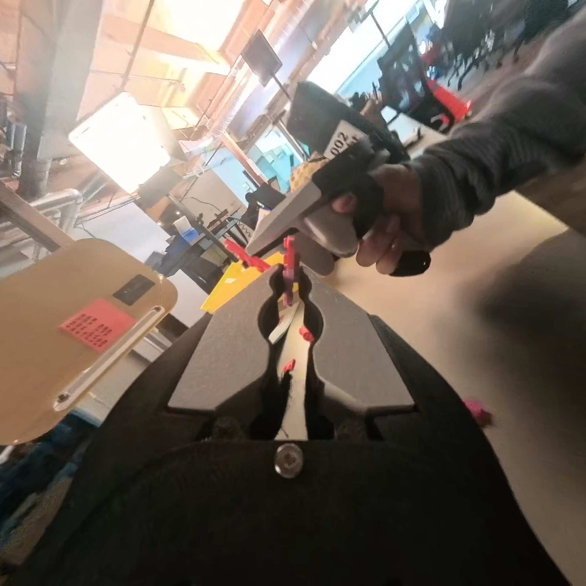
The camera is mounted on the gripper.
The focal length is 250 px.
**Question:** Determine whether the surface at x=43, y=120 or the surface at x=303, y=49 is closer to the camera.
A. the surface at x=303, y=49 B. the surface at x=43, y=120
**Answer:** B

**Question:** Find the distance between the surface at x=318, y=493 and the camera.
A. 3 centimetres B. 1 centimetre C. 2 centimetres D. 5 centimetres
**Answer:** D

**Question:** Which has more distance from the camera: the surface at x=552, y=379 or the surface at x=415, y=316?
A. the surface at x=552, y=379 B. the surface at x=415, y=316
**Answer:** B

**Question:** Please give distance of the surface at x=70, y=94 from the surface at x=332, y=8.
A. 450 centimetres B. 3212 centimetres C. 1668 centimetres D. 866 centimetres
**Answer:** A

